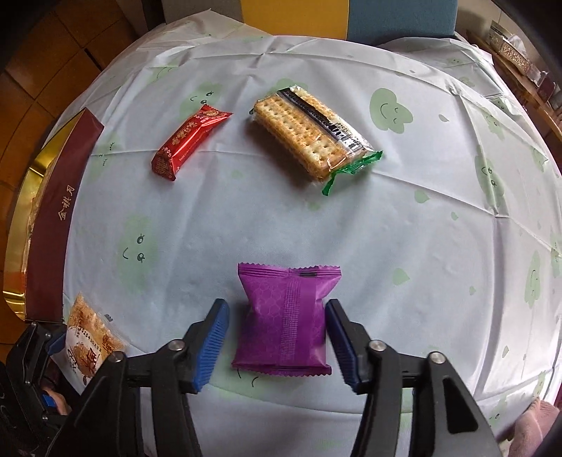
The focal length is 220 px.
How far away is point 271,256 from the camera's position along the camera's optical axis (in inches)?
5.28

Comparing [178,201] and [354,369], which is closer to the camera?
[354,369]

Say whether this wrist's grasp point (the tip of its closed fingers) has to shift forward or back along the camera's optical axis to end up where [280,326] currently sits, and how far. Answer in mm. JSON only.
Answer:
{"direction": "back", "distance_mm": 26}

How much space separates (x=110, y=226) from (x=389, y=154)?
0.246m

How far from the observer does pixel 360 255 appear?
5.02 inches

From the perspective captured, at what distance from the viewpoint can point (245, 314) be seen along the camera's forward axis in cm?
12.7

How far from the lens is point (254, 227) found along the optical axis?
0.140m

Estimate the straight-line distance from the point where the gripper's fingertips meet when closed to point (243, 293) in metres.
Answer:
0.022

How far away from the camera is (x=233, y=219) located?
143mm

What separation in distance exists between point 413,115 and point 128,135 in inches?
12.00

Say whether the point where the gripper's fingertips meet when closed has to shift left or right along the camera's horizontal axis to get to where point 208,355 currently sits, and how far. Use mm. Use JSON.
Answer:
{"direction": "left", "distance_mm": 29}

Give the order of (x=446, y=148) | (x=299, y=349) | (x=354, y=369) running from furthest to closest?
(x=446, y=148), (x=299, y=349), (x=354, y=369)

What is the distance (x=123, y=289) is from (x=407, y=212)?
223 mm

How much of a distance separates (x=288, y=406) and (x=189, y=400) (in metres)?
0.069

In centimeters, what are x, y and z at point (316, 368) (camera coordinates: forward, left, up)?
(9.7, -2.1, -6.3)

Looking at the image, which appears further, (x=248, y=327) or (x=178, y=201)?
(x=178, y=201)

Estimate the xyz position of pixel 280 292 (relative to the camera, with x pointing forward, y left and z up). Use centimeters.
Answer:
(10.8, -0.2, -2.4)

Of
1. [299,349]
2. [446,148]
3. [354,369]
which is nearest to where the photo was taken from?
[354,369]

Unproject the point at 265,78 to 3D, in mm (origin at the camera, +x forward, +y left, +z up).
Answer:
(176, 11, 174)

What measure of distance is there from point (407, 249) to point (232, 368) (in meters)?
0.137

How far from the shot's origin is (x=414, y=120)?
0.483 feet

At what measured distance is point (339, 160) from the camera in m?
0.128

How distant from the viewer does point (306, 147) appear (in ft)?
0.435

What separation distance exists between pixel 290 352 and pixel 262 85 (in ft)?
0.746

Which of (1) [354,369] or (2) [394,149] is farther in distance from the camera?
(2) [394,149]

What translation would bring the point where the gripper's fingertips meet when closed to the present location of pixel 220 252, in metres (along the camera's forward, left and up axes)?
(0.009, 0.037, 0.032)

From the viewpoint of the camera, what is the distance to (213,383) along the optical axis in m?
0.116
